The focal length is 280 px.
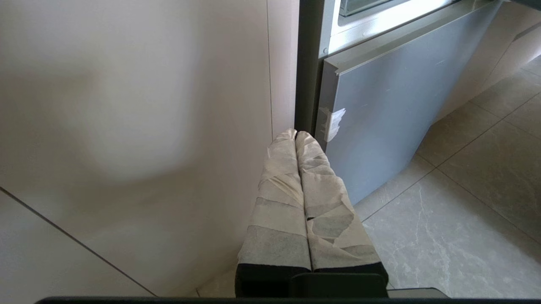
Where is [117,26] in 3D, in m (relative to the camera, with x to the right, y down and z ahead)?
(-0.189, -0.157, 0.347)

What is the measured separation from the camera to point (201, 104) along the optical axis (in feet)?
1.639

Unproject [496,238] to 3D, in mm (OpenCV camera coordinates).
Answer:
(937, 354, 1142)

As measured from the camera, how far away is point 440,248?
3.668 feet

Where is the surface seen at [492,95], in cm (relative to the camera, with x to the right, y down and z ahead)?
(133.7, -34.3, 166.5)

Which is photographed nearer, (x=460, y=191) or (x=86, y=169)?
(x=86, y=169)

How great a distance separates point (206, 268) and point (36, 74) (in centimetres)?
80.2

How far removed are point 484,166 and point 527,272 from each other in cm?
50.0

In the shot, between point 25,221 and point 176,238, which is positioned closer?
point 25,221

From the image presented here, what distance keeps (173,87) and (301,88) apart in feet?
1.024

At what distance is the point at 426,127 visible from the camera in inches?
43.06

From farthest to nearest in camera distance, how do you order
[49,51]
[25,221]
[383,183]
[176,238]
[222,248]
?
[383,183]
[222,248]
[176,238]
[25,221]
[49,51]

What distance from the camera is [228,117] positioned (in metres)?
0.560

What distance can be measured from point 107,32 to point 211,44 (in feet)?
0.475

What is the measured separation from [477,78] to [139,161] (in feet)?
5.234

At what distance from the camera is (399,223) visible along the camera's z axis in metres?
1.183

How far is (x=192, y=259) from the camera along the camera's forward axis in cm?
86.1

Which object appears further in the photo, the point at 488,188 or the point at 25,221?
the point at 488,188

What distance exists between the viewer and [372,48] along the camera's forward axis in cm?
58.9

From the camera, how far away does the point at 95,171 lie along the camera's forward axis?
1.517 ft

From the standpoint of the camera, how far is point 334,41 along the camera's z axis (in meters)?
0.569

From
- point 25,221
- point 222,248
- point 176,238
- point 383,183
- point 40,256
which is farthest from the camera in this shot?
point 383,183

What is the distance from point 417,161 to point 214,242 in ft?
3.498
